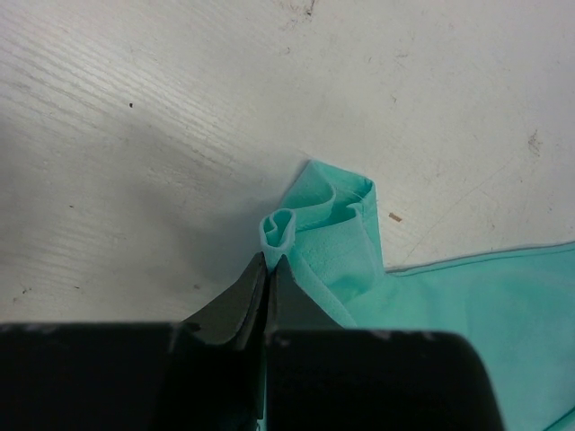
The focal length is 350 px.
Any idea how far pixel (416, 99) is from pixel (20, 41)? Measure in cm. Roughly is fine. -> My estimate is 19 centimetres.
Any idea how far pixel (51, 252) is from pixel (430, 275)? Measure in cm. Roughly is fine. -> My estimate is 22 centimetres.
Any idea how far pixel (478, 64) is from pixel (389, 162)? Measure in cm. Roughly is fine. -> My estimate is 9 centimetres.
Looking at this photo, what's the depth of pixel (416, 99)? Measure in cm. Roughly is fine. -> The depth is 20 centimetres.
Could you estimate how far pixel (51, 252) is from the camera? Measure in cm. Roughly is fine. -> 15 centimetres or so.
